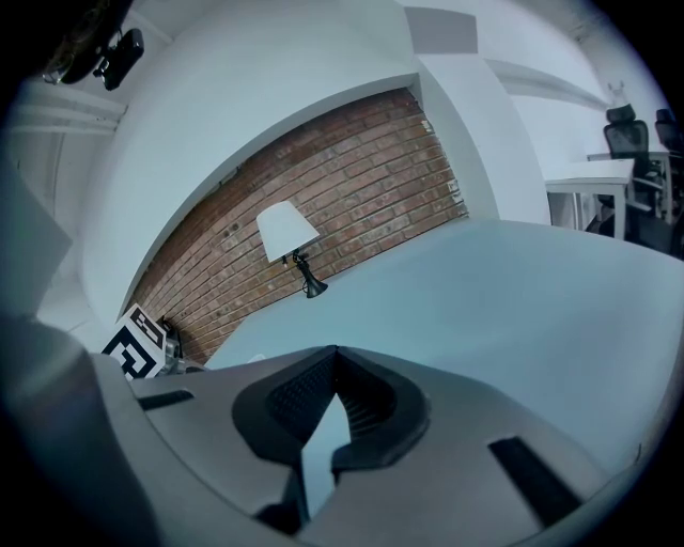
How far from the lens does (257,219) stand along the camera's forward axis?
52.1cm

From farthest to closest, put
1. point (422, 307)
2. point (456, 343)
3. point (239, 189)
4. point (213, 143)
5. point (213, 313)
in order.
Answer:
point (213, 313) > point (239, 189) > point (213, 143) > point (422, 307) > point (456, 343)

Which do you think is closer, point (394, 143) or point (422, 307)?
point (422, 307)

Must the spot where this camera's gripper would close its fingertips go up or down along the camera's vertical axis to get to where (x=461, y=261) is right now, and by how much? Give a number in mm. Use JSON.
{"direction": "up", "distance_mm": 71}

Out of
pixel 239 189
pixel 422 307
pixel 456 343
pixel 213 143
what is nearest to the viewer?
pixel 456 343

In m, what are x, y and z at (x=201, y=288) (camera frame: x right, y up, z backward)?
(-0.859, -0.126, -0.818)

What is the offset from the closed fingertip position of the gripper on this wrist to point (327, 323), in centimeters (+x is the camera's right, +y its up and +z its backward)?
(-2.5, -8.5, -29.0)

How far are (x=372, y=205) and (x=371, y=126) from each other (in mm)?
363

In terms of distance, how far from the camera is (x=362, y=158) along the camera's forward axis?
610 millimetres

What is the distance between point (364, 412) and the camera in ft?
0.243

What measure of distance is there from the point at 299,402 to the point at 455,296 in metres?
0.300

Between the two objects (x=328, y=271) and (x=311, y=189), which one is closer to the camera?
(x=311, y=189)

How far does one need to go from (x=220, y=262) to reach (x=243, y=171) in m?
0.486

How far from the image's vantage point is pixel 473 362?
0.143 m

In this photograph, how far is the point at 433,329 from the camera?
0.223 meters

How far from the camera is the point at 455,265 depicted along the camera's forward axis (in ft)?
1.113

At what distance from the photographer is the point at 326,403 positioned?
90mm

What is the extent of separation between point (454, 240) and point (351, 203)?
0.431 m

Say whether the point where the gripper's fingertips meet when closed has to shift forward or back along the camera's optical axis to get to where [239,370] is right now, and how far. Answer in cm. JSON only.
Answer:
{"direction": "back", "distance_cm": 4.1}

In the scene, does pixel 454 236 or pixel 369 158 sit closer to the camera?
pixel 454 236

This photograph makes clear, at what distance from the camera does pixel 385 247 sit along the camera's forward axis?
0.711m

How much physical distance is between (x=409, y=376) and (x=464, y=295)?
26.3cm

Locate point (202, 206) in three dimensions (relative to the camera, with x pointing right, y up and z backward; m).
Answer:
(-0.737, 0.333, -0.680)

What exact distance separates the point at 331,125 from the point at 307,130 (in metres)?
0.111

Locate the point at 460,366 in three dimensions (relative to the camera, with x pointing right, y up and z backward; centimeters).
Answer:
(14.4, -11.8, -14.9)

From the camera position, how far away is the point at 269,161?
62.2 cm

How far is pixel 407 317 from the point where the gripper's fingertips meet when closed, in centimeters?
21.9
